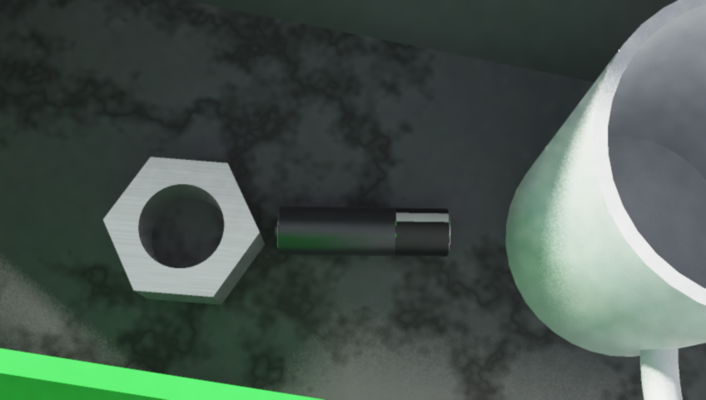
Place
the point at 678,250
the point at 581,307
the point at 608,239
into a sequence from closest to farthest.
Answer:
the point at 608,239 < the point at 581,307 < the point at 678,250

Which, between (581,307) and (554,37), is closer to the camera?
(581,307)

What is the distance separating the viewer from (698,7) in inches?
8.21

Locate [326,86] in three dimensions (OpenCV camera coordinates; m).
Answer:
(-0.008, -0.036, 0.318)

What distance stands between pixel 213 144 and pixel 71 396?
0.280 ft

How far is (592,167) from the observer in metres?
0.203

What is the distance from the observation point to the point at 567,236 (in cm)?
23.4

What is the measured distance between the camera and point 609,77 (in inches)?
8.06

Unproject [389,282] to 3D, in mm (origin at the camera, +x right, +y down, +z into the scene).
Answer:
(11, 25, 305)

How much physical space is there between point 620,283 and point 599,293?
1.8 centimetres

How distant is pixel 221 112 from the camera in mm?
316

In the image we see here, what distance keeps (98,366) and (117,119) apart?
14.7cm

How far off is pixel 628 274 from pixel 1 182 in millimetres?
194

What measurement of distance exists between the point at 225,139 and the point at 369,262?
0.192 ft

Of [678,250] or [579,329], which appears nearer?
[579,329]

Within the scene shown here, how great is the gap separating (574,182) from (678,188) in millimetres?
103

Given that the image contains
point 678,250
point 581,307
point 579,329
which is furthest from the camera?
point 678,250

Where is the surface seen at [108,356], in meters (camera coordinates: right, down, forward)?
(-0.072, 0.046, 0.300)

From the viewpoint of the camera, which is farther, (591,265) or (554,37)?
(554,37)

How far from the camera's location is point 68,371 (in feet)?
0.592

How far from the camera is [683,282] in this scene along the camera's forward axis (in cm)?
19.6

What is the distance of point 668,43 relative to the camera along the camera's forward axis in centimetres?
22.9

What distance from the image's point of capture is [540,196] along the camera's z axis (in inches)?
10.03
